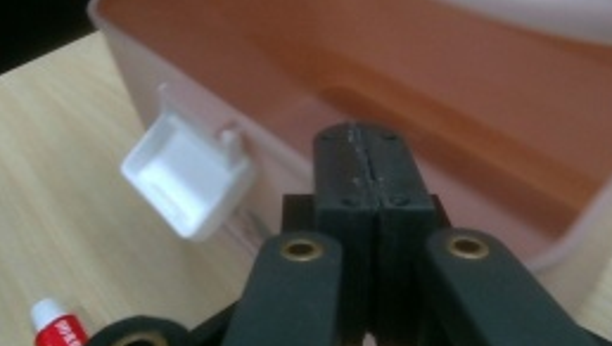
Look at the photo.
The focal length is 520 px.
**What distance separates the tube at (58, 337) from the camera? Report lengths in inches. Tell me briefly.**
Seen from the camera, the tube at (58, 337) lies at a depth of 9.1in.

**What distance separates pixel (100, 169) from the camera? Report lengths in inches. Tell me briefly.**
Seen from the camera, pixel (100, 169) lies at a depth of 13.0in.

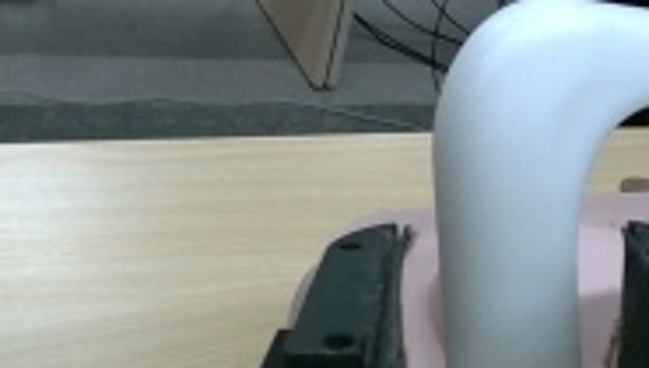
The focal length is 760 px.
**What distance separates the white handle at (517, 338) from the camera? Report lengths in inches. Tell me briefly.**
Seen from the camera, the white handle at (517, 338) lies at a depth of 3.3in.

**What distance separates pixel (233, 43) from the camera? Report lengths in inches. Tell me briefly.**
Seen from the camera, pixel (233, 43) lies at a depth of 76.2in.

